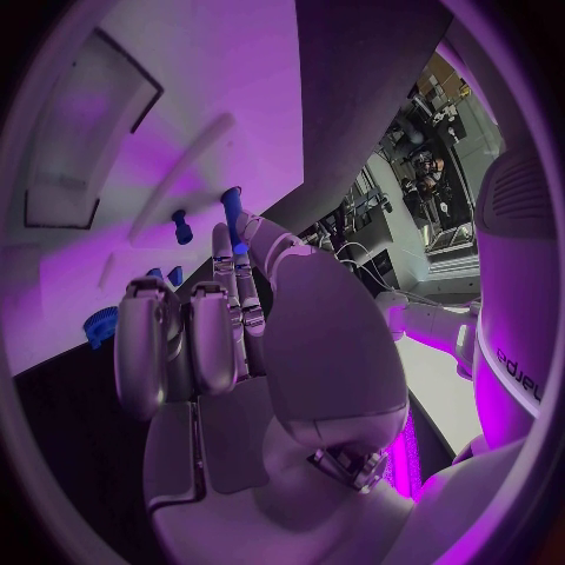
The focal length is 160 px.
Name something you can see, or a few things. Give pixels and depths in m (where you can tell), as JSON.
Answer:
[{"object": "small blue peg", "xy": [232, 212], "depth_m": 0.129}, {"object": "blue toothed gear", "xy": [100, 327]}]

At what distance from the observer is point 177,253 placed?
0.167 meters

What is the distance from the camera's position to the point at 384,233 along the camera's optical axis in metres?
1.303

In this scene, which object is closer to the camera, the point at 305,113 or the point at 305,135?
the point at 305,113

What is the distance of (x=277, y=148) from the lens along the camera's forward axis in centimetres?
13.0

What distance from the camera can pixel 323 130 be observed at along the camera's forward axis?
0.462 feet

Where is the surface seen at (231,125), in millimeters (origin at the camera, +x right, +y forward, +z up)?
(-31, 82, 82)

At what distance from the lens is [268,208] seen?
0.815ft

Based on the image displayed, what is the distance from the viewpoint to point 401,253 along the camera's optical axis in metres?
2.358

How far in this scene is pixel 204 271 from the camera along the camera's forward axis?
0.299 meters

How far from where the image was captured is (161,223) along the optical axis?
10.8 centimetres

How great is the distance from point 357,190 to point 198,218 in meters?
1.773

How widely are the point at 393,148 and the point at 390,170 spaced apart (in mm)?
617

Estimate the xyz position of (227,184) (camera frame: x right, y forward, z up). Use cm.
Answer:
(-4.5, 12.7, 6.9)

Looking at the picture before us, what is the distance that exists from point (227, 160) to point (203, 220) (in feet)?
0.210

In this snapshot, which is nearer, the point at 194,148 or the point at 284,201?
the point at 194,148

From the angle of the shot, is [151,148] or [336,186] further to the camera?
[336,186]

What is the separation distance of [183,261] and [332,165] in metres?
0.270
